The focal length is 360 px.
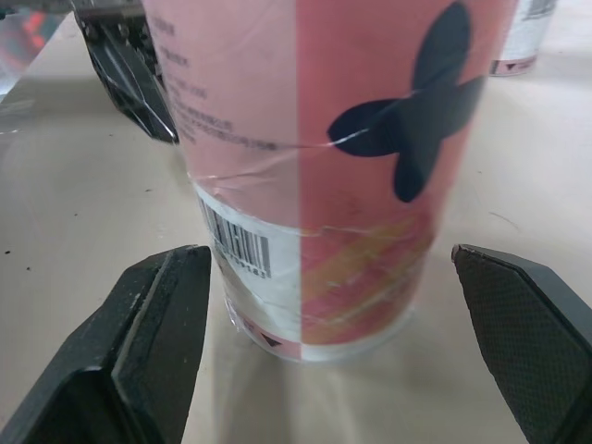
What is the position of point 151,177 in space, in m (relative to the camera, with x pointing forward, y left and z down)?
(0.169, 0.068, -0.021)

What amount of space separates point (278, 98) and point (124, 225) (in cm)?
11.5

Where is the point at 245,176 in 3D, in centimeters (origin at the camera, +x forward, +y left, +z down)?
(6.4, 0.9, -0.8)

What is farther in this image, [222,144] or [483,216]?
[483,216]

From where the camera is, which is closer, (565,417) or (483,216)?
(565,417)

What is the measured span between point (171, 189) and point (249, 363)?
0.297 feet

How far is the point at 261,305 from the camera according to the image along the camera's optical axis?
90 mm

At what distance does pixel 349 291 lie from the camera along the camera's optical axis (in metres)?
0.081

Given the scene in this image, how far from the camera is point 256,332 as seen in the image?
102mm

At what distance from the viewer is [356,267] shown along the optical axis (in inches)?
2.96

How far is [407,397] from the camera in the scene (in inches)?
3.71

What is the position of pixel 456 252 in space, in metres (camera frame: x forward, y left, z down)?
(0.098, -0.043, 0.008)

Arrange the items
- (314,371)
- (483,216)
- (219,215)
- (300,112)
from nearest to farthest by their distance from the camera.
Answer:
(300,112) < (219,215) < (314,371) < (483,216)

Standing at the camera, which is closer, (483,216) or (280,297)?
(280,297)

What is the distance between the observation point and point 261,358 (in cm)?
10.4

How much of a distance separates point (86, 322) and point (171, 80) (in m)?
0.043

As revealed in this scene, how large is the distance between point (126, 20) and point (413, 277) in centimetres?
15.7

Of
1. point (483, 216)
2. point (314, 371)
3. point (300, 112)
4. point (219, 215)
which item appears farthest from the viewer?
point (483, 216)

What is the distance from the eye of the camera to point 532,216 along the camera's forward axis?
5.72 inches

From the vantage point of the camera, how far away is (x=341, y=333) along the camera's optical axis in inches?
3.73

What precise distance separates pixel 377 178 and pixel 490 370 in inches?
2.18

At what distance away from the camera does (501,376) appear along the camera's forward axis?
0.078 meters

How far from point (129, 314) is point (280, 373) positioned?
2.10 inches
